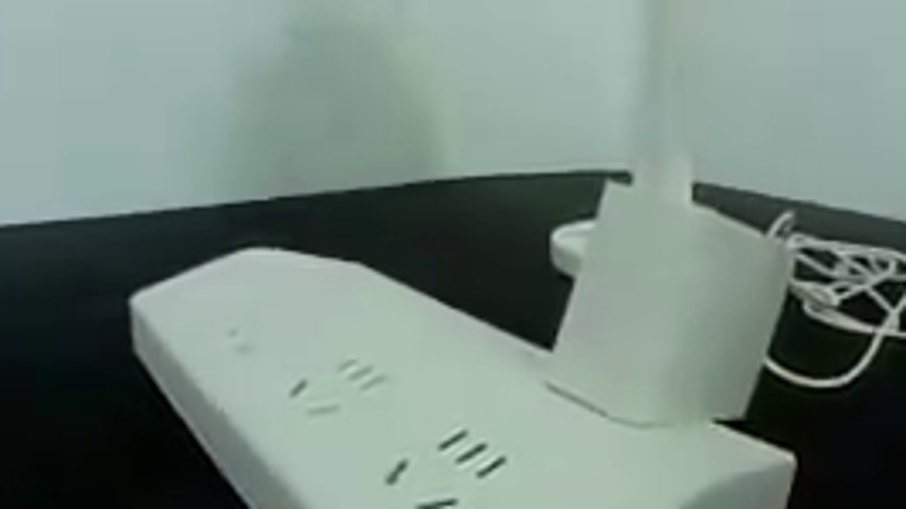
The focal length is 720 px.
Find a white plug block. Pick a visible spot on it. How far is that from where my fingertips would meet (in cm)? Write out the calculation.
Where the fingertips would meet: pixel (495, 493), depth ≈ 12.4 cm
White plug block: pixel (676, 300), depth ≈ 16.2 cm
Ahead = object depth − fingertip depth = 16.2 − 12.4 = 3.8 cm
Right of the fingertips ≈ 4.1 cm
Down from the fingertips ≈ -3.1 cm
Total distance = √(ahead² + right² + down²) = √(3.8² + 4.1² + (-3.1)²) = 6.4 cm
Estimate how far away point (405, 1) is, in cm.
64.6
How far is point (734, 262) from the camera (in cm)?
17.1
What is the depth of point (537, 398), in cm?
16.9
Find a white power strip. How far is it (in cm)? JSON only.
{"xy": [391, 429], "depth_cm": 15.7}
